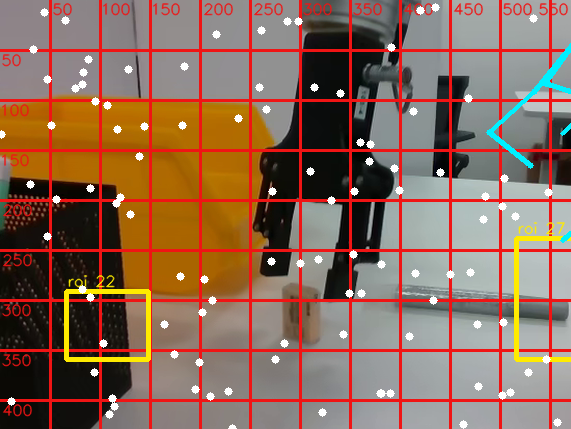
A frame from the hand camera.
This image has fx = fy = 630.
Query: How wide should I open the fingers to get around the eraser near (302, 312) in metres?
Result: The width across the eraser near (302, 312) works out to 0.023 meters.
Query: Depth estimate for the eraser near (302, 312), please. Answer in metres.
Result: The depth of the eraser near (302, 312) is 0.375 meters.
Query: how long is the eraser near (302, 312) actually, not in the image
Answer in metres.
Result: End to end, the eraser near (302, 312) spans about 0.036 meters.
